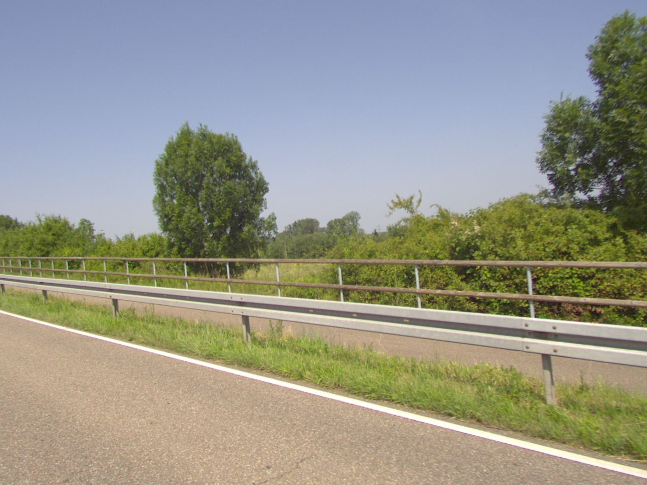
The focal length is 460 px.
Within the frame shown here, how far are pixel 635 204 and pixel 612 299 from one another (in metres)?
1.80

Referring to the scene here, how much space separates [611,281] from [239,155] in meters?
13.2

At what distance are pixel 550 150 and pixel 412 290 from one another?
12.9ft

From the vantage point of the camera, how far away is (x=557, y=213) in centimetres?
911

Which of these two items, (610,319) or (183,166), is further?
(183,166)

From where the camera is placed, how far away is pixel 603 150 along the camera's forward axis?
852 centimetres

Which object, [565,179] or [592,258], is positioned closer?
[592,258]

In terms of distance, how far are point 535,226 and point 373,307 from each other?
3.90 m

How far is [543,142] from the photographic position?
973cm

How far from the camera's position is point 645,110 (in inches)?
307

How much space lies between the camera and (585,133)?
9.14 m

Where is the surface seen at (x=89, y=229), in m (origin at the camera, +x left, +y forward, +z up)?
(15.64, 29.46, 0.88)

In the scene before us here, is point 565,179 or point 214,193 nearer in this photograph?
point 565,179

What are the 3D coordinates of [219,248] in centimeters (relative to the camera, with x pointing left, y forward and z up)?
(393, 1700, -23)

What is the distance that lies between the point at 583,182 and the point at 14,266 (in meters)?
31.8

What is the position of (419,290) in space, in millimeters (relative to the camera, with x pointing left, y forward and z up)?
(-2286, 11341, -1120)

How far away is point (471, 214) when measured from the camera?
10958mm

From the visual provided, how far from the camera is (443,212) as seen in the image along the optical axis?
37.3 ft

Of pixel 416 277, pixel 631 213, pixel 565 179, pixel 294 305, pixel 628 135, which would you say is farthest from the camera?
pixel 294 305

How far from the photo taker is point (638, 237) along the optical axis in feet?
27.5

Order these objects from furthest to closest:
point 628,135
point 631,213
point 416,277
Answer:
point 416,277 > point 631,213 > point 628,135

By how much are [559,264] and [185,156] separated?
12724mm

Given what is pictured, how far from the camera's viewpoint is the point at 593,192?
9.03 metres
